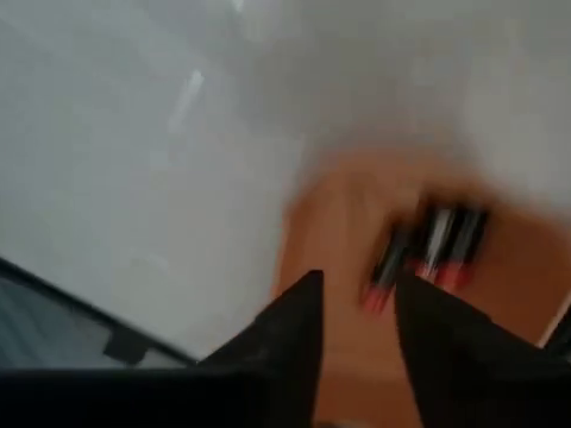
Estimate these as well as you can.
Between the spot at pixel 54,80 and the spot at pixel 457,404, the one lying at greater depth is the spot at pixel 54,80.
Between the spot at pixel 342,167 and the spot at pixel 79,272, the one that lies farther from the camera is the spot at pixel 79,272.
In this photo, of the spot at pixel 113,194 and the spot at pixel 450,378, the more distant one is the spot at pixel 113,194.
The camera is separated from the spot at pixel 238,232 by eight inches.
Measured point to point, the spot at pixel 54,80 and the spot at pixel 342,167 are five inches apart.
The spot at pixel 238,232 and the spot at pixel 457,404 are six inches apart.
